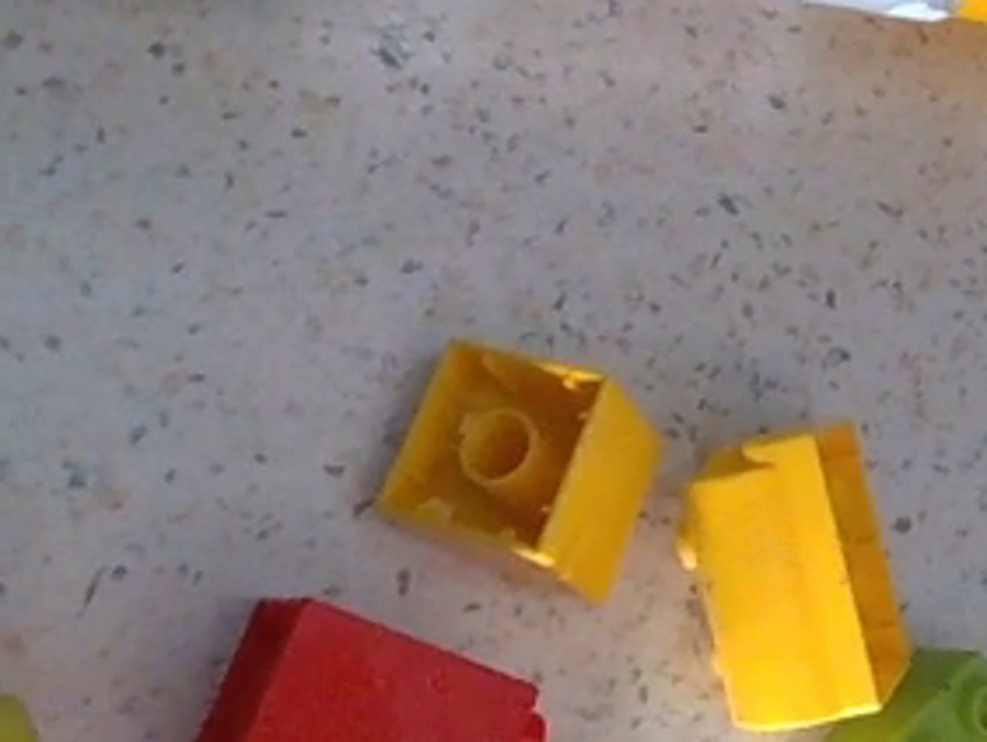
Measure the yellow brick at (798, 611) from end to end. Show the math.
Actual size ≈ 4.8 cm
Endpoints: (754, 441), (828, 722)
Size in pixels = √((828 − 754)² + (722 − 441)²) = 291 px
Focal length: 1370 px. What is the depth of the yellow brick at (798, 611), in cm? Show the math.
Depth = focal length × actual size / size in pixels = 1370 × 4.8 / 291 = 22.6 cm
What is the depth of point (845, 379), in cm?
27.9
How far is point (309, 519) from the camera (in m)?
0.223
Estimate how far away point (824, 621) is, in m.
0.227
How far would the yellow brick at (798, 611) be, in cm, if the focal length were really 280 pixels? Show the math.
Depth = focal length × actual size / size in pixels = 280 × 4.8 / 291 = 4.6 cm
